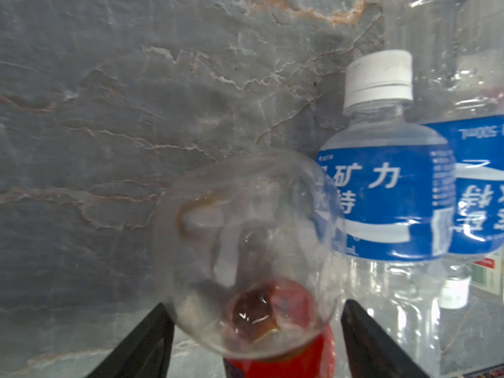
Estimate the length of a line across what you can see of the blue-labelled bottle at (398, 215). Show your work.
True span ≈ 4.5 cm
Opposite edges: (344, 229), (455, 201)
Apparent span = sqrt((455 - 344)^2 + (229 - 201)^2) = 114 px
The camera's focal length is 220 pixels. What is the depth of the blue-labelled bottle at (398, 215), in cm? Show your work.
Depth = focal length * true span / apparent span = 220 * 4.5 / 114 = 8.7 cm
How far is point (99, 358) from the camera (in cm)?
11.0
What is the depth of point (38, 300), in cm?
9.8
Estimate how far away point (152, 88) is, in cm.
10.6
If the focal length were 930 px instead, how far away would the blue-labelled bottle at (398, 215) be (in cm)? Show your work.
Depth = focal length * true span / apparent span = 930 * 4.5 / 114 = 36.7 cm
